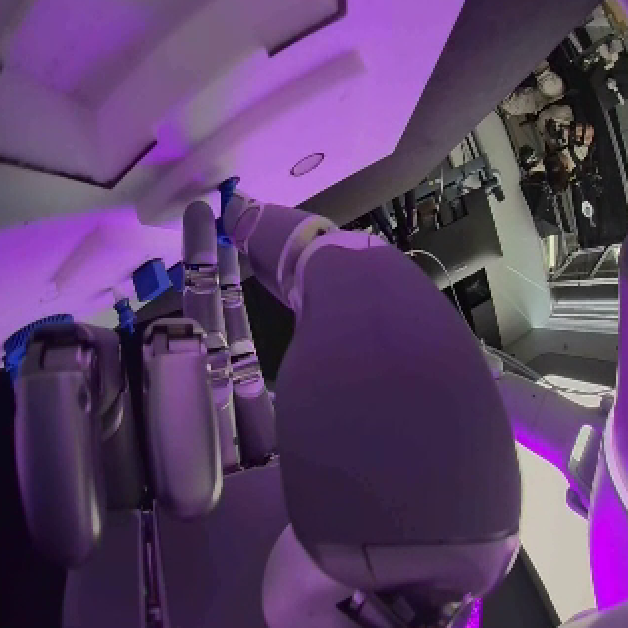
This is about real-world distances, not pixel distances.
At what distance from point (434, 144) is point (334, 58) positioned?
284mm

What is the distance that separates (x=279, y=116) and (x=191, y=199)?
0.177 ft

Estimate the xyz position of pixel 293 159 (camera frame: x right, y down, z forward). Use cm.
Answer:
(-1.1, -6.7, 13.6)

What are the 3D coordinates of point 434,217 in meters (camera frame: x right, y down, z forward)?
(0.662, -0.416, 1.353)

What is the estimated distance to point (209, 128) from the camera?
8.4 centimetres

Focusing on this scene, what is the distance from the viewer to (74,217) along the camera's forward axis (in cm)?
7.7

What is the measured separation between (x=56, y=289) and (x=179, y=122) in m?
0.116

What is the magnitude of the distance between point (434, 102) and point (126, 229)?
22.8cm

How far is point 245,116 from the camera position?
0.287ft

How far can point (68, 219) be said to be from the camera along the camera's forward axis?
75 mm

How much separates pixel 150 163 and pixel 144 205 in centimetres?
2.4

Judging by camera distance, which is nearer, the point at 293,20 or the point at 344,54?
the point at 293,20

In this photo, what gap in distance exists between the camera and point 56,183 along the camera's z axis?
0.183 ft

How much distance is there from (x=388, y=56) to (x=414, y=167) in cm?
34.0

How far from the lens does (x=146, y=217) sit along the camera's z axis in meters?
0.105

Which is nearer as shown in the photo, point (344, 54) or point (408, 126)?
point (344, 54)

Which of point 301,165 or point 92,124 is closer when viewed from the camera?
point 92,124

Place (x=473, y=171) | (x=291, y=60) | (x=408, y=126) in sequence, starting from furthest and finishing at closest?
(x=473, y=171)
(x=408, y=126)
(x=291, y=60)

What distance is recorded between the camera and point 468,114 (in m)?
0.237

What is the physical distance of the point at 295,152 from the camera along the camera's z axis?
127 mm

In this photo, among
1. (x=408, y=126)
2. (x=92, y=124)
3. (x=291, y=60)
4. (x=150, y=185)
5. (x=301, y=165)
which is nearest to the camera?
(x=92, y=124)

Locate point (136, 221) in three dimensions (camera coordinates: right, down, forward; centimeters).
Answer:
(-8.5, -3.6, 10.8)

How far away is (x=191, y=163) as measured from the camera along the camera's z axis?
94 millimetres
